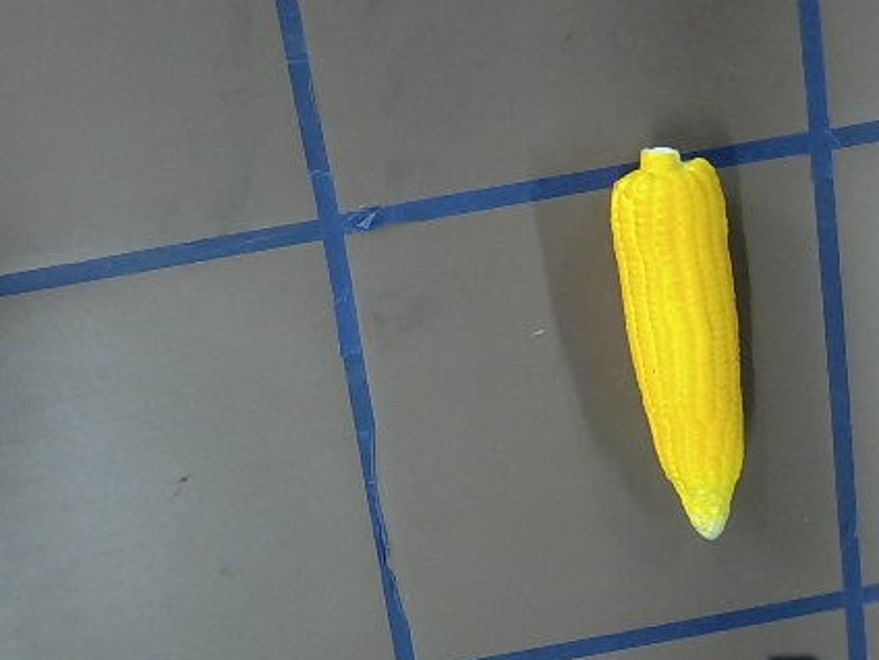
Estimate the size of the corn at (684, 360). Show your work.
Actual span ~ 19.0 cm
Opposite edges: (660, 147), (704, 537)
Apparent span = sqrt((704 - 660)**2 + (537 - 147)**2) = 392 px
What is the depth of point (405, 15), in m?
0.442
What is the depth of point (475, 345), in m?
0.476
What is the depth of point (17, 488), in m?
0.478
